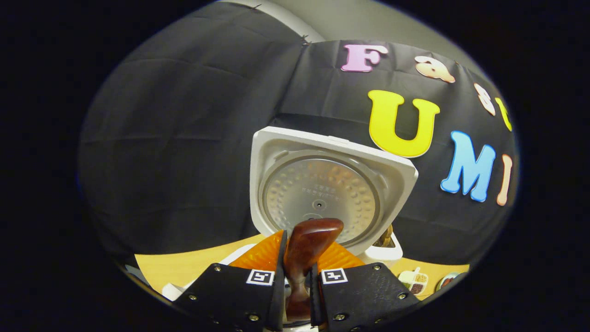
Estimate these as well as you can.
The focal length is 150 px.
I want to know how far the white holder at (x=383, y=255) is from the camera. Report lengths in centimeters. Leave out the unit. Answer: 22.2
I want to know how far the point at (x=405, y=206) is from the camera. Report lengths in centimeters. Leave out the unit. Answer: 46.6
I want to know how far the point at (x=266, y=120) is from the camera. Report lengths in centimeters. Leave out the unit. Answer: 80.1
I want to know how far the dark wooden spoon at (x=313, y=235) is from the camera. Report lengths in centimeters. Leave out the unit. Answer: 7.2
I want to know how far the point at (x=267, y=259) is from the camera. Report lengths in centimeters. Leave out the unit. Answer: 8.7
